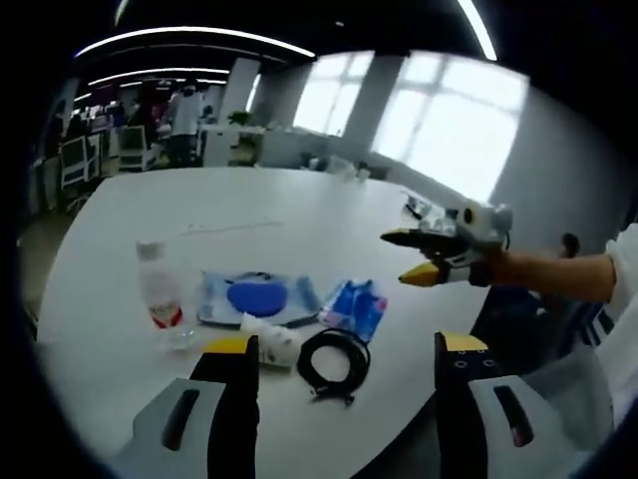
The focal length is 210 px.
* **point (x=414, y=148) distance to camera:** 237.8 cm
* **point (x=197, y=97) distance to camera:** 154.6 cm
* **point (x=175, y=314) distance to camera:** 18.4 cm
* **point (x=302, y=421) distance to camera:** 19.9 cm
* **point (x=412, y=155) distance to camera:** 241.7 cm
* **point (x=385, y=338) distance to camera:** 36.7 cm
